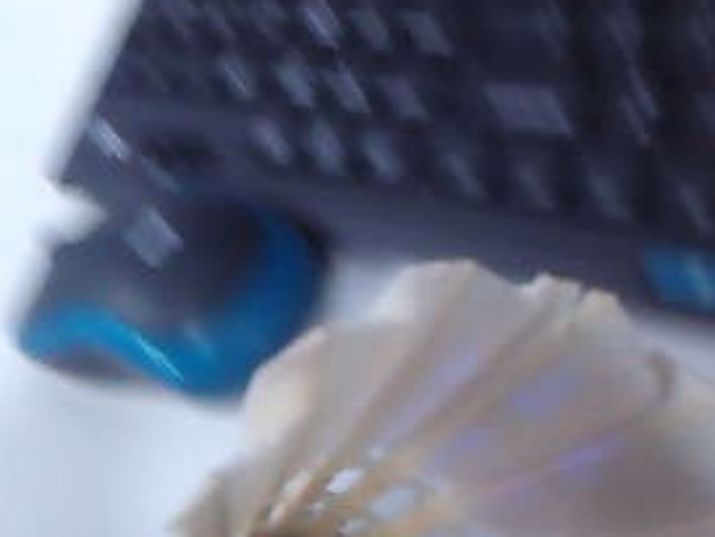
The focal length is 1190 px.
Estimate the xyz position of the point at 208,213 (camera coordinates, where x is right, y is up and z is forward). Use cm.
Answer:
(-3.9, 1.4, 30.6)

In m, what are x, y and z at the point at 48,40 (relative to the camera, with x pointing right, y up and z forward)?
(-0.132, 0.097, 0.497)

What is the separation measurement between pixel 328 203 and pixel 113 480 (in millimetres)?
90

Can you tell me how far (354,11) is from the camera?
335 mm

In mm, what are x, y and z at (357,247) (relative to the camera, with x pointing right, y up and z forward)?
(0, 6, 314)

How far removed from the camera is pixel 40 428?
0.335 meters

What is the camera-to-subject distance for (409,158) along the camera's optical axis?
0.305 m

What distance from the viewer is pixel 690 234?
10.14 inches

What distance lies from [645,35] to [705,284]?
0.063m

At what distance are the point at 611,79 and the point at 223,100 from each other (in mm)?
122

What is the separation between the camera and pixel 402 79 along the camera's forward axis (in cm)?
31.6

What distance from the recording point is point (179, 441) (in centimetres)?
30.9

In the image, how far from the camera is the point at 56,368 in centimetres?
33.4

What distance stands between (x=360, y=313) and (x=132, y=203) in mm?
68

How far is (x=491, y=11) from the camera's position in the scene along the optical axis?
0.308 metres

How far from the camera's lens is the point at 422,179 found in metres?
0.300

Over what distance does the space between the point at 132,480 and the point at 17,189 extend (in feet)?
0.531
